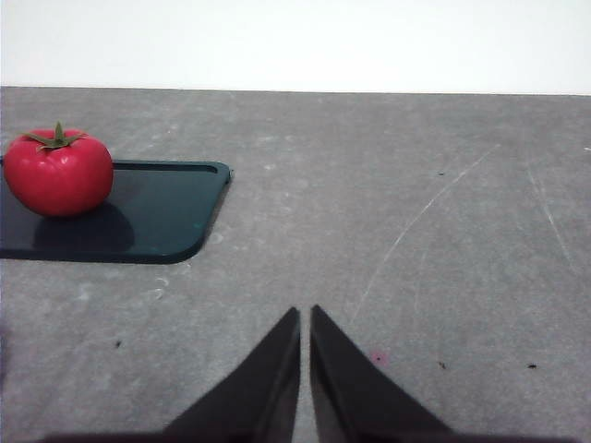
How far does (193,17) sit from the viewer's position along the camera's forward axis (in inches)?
24.92

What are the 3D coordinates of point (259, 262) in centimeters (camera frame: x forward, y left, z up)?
(32.3, 3.3, -3.3)

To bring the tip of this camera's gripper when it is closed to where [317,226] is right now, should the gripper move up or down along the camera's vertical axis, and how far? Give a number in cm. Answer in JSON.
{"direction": "up", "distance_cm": 2.4}

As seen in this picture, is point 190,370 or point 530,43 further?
point 530,43

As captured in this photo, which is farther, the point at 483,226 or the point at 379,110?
the point at 379,110

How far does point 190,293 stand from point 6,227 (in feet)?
0.61

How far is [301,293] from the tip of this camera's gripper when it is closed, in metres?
0.17

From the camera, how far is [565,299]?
0.957 ft

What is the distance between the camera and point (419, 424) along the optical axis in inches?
2.67

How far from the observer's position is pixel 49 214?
0.35 metres

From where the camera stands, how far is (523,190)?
0.42m

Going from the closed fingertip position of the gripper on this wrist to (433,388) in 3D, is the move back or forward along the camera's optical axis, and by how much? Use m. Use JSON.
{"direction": "forward", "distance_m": 0.110}

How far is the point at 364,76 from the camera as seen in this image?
671 millimetres

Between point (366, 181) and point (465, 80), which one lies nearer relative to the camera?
point (366, 181)

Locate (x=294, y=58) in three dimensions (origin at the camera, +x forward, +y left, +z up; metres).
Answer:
(0.660, 0.014, 0.256)

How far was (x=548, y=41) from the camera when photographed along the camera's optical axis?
2.085 ft

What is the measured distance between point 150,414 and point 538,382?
21.4 centimetres

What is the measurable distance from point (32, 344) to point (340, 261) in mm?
211

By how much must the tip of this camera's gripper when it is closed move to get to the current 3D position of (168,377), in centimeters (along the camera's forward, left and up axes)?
(11.5, 7.7, -6.0)

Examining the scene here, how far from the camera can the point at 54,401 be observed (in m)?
0.23

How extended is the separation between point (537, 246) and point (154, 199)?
13.26 inches

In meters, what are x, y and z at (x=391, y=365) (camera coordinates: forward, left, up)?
(0.245, -0.052, -0.086)

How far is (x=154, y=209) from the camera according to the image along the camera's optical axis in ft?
1.24

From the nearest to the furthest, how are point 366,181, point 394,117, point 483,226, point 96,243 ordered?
point 96,243 → point 483,226 → point 366,181 → point 394,117

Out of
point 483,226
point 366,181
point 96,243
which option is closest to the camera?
point 96,243

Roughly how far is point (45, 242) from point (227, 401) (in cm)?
32.3

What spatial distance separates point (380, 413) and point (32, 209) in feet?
1.18
